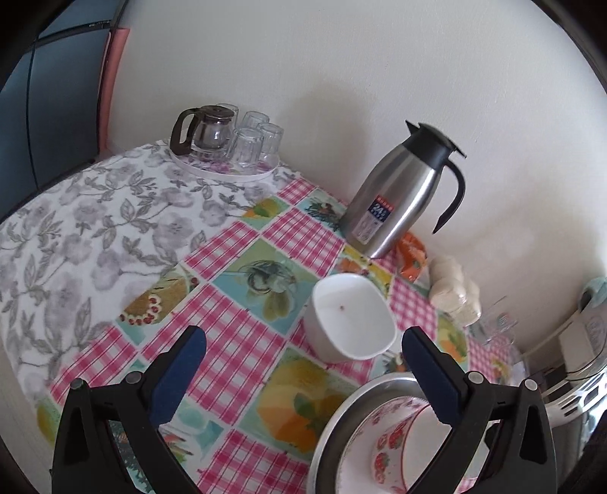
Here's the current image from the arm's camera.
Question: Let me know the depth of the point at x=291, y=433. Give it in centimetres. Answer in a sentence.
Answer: The point at x=291, y=433 lies at roughly 19.9 cm from the camera.

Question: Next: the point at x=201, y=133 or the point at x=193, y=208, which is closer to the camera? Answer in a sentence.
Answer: Weighing the point at x=201, y=133 against the point at x=193, y=208 for camera distance, the nearer is the point at x=193, y=208.

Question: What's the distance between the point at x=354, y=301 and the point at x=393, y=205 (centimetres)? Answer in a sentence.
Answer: Taking depth into account, the point at x=354, y=301 and the point at x=393, y=205 are 18.4 cm apart.

